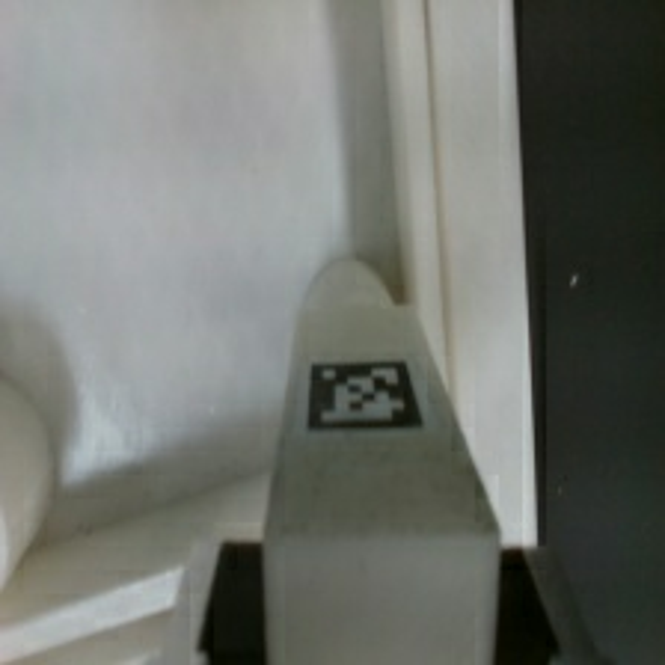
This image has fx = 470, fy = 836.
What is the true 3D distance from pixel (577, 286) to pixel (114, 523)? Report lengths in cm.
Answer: Around 15.8 cm.
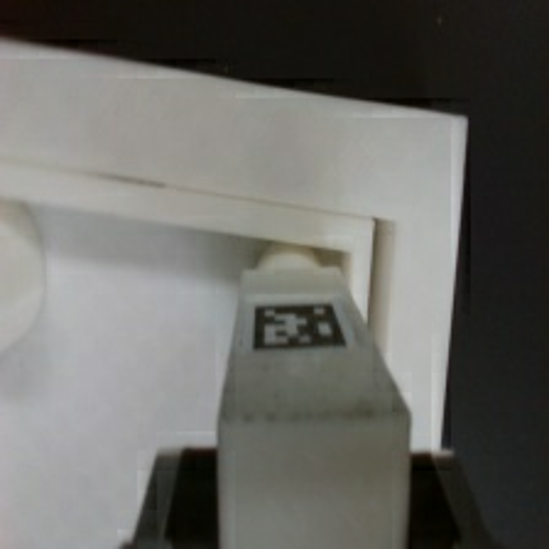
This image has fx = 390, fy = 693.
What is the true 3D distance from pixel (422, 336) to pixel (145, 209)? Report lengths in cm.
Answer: Around 9.3 cm.
